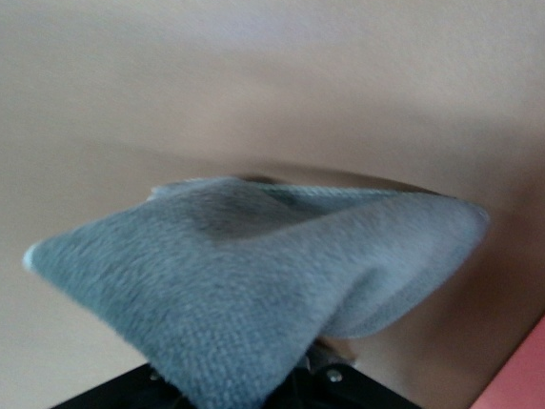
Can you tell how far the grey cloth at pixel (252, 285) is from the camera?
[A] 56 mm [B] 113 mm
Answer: B
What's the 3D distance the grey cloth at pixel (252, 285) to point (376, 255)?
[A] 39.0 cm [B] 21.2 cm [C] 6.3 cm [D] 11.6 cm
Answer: C
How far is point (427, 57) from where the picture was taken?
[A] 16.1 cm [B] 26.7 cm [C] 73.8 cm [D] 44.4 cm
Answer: A
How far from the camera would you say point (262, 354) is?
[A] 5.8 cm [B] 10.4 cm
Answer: B
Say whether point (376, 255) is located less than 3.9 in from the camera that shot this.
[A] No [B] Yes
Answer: A
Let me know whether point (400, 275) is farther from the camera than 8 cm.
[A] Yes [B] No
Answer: A
